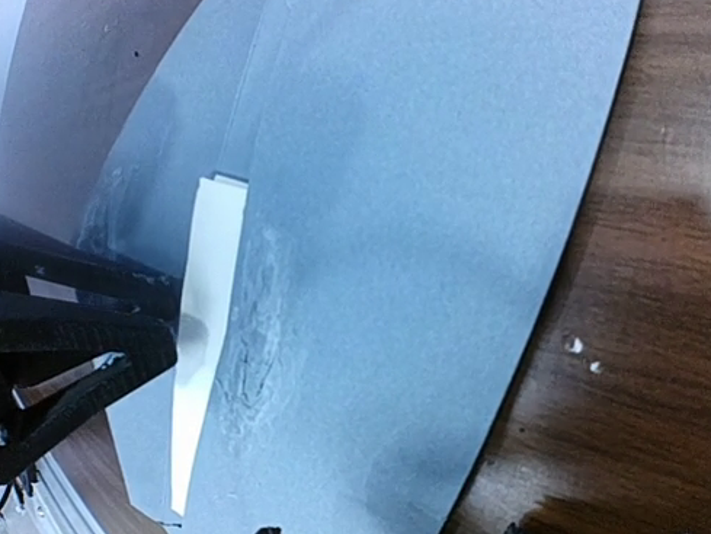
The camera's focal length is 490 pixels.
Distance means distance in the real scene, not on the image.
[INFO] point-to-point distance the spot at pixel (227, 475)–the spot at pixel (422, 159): 4.4 inches.
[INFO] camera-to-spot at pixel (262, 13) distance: 5.5 inches.
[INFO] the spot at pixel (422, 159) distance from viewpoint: 4.0 inches.
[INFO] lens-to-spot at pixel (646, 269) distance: 3.0 inches.
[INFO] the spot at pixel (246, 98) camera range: 5.5 inches.
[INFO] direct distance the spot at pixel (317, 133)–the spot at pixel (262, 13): 2.1 inches.
